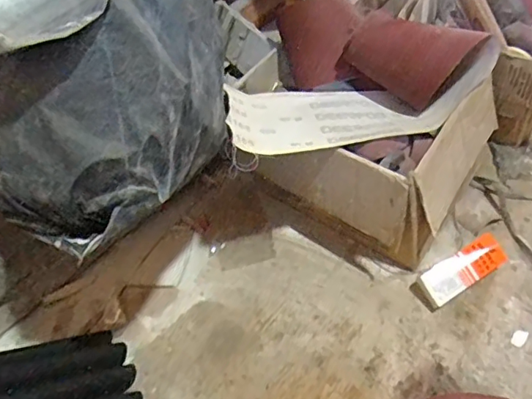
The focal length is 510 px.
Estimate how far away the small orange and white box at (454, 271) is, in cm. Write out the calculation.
Opposite edges: (421, 297), (500, 244)
Real size ≈ 11.3 cm
Size in the image = √((500 - 421)² + (297 - 244)²) = 95 px
Distance = focal length × real size / size in the image = 510 × 11.3 / 95 = 60.7 cm
